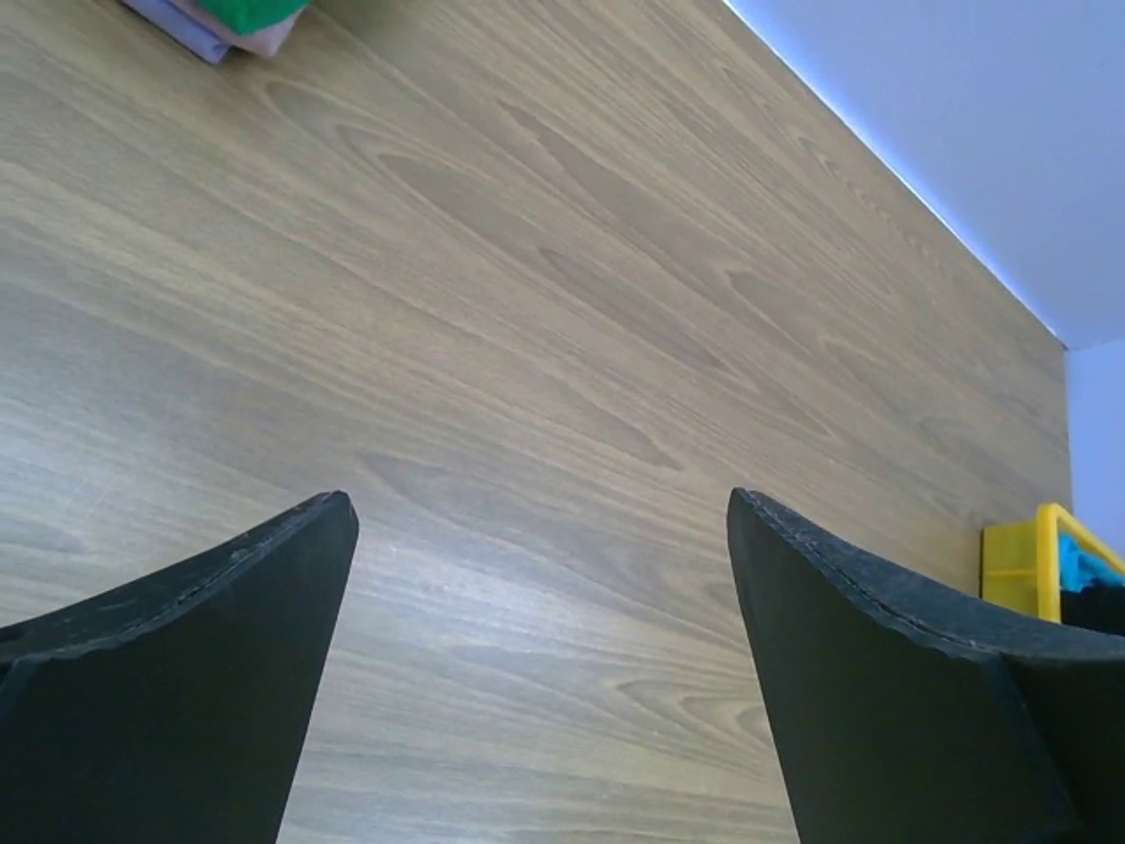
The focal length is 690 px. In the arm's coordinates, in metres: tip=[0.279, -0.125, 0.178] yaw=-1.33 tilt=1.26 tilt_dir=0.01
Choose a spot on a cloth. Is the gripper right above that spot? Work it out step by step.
Cloth: pixel (181, 27)
Where the gripper would land: (314, 571)
Gap right in the image: about -0.083 m
Gap up in the image: about 0.217 m
Image right, in the arm's axes = (cos(yaw), sin(yaw)) = (cos(-1.33), sin(-1.33)) = (0.238, -0.971)
Image up, in the arm's axes = (-sin(yaw), cos(yaw)) = (0.971, 0.238)
Move = gap right * image right + gap up * image up = -0.083 * (0.238, -0.971) + 0.217 * (0.971, 0.238) = (0.191, 0.132) m
Goal = tip + move = (0.279, -0.125) + (0.191, 0.132) = (0.470, 0.007) m
Distance to move = sqrt(0.191^2 + 0.132^2) = 0.232 m
Lined up (within 0.02 m)? 0.232 >= 0.02, so no
